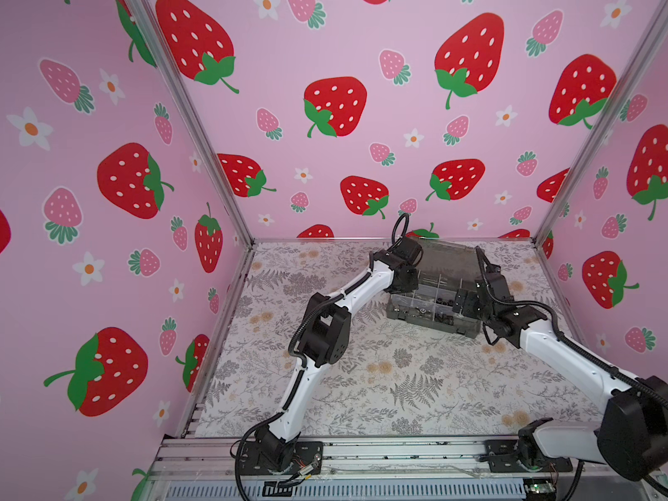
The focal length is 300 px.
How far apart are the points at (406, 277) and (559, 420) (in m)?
0.555
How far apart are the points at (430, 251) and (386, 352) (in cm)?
46.2
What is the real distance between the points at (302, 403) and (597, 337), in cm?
89.6
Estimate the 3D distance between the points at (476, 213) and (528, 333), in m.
0.710
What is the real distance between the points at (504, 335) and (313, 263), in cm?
76.4
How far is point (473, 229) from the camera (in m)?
1.236
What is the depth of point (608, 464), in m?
0.461
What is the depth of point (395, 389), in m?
0.863
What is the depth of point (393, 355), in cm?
92.7
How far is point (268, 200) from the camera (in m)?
1.113
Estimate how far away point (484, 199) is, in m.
1.132
